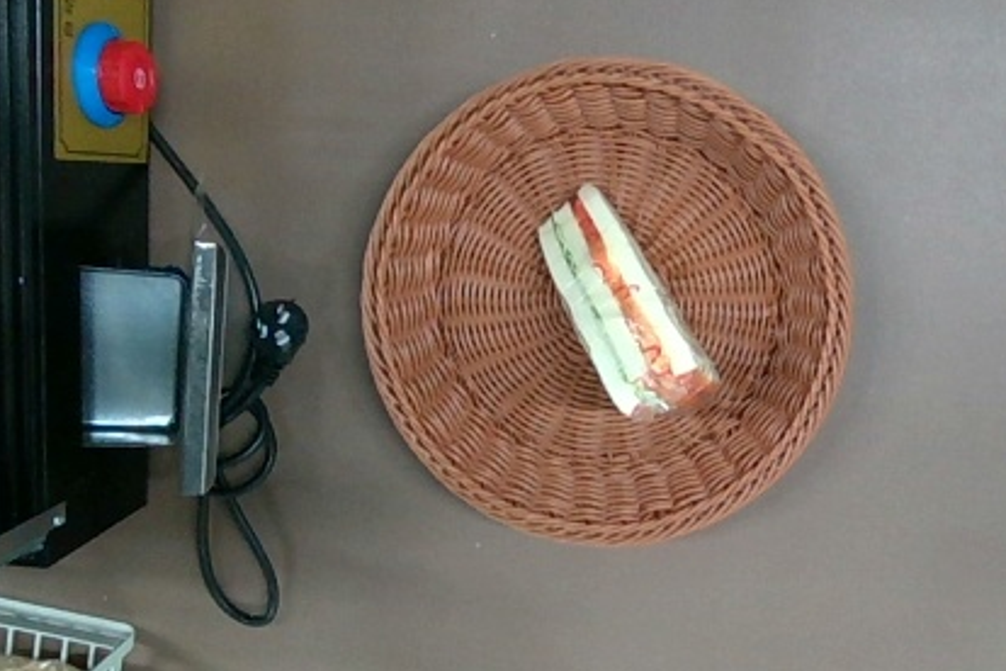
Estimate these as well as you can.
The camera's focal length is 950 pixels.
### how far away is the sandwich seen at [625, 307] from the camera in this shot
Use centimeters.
Somewhere near 51.6 centimeters.

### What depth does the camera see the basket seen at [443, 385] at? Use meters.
The basket seen at [443, 385] sits about 0.601 meters away.

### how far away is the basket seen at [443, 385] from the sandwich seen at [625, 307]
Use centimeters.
My estimate is 15.0 centimeters.

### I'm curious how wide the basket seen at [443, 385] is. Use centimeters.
29.1 centimeters wide.

